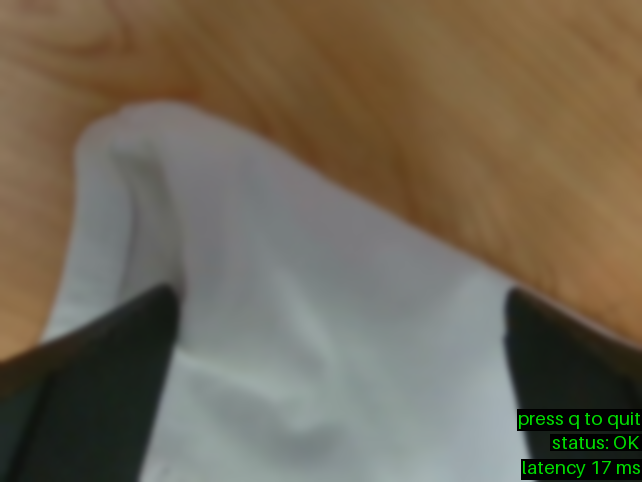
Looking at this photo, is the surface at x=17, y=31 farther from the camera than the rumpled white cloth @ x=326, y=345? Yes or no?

No.

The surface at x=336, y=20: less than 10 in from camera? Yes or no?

Yes.

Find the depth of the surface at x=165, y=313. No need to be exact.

6 in.

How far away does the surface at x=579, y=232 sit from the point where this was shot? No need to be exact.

7 in.

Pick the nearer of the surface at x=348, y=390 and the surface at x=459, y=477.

The surface at x=348, y=390.

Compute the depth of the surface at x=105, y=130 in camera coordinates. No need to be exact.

5 in.

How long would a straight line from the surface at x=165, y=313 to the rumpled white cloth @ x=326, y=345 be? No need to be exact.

2 in.

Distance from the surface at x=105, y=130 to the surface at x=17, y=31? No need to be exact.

1 in.

